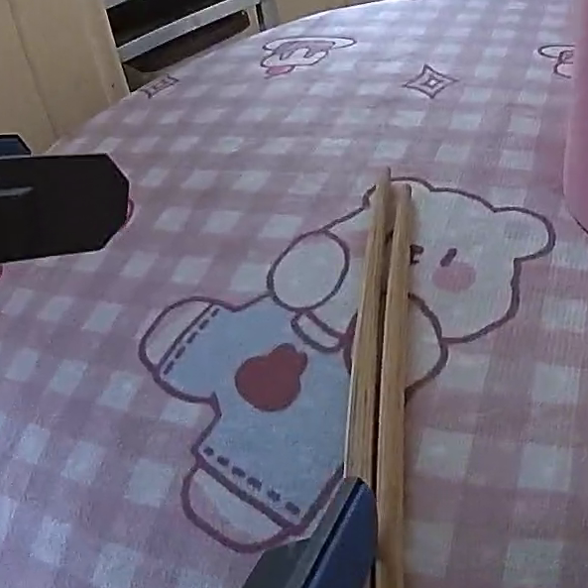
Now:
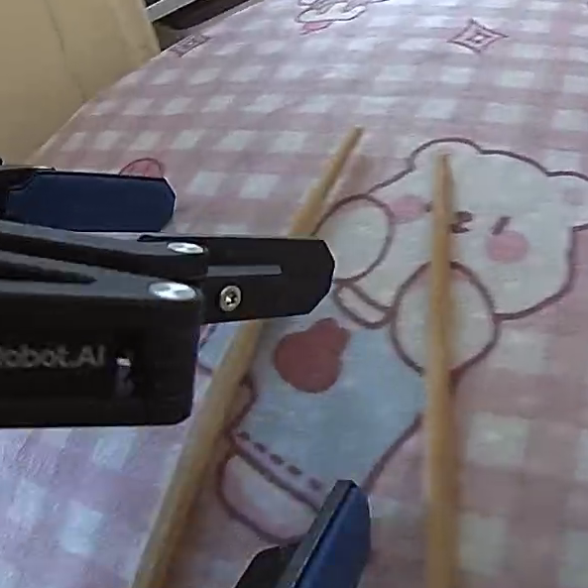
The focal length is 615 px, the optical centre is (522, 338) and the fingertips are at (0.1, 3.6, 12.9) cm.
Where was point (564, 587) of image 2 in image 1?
out of view
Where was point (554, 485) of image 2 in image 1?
[498, 493]
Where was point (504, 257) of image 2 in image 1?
[452, 287]
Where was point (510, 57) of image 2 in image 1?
[460, 100]
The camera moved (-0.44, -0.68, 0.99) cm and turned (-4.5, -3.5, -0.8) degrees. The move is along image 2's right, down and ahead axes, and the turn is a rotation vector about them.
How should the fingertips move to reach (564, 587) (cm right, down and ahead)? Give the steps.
Same point in image 1: out of view, so can't triangulate
Depth by eye ≈ 11.4 cm
Right of the camera ≈ 0.8 cm
Down from the camera ≈ 4.9 cm
Offset = (right, down, depth) - fingertips = (0.8, 4.9, 11.4) - (0.1, 3.6, 12.9) = (0.7, 1.3, -1.5) cm
Between the fingers? yes
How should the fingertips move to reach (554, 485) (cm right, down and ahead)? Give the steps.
Same point in image 1: (498, 493)
Lens distortion: small
With the camera's turn undone = (498, 493) rotated by (4.5, 3.5, 0.8) degrees = (534, 442)
Parallax in y = 442 - 485 = -43 px
Pixels from centre = 442 - 338 = 104 px
Depth = (focal length · move down - pixels from centre · move ahead) / parallax = (615 · (-0.68) - 104 · 0.99) / (-43) = (-418.2 - 102.96) / (-43) = -521.16 / (-43) = 12.1 cm
Right of the camera = (x - centre x) · depth / focal length = (554 - 522) · 12.1 / 615 = 0.6 cm
Down from the camera = (y - centre y) · depth / focal length = (485 - 338) · 12.1 / 615 = 2.9 cm
Offset = (right, down, depth) - fingertips = (0.6, 2.9, 12.1) - (0.1, 3.6, 12.9) = (0.5, -0.7, -0.8) cm
Between the fingers? yes
